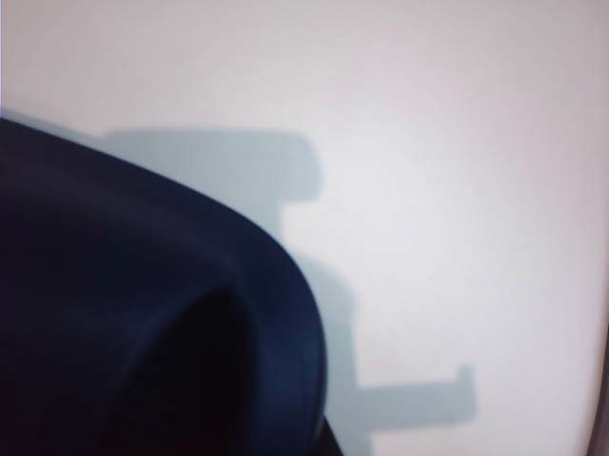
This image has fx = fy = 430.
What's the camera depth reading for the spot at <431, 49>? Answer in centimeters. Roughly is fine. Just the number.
19
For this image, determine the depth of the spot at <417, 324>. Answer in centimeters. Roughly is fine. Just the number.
17
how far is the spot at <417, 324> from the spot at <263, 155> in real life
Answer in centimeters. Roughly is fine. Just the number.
9
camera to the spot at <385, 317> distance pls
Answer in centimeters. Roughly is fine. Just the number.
17
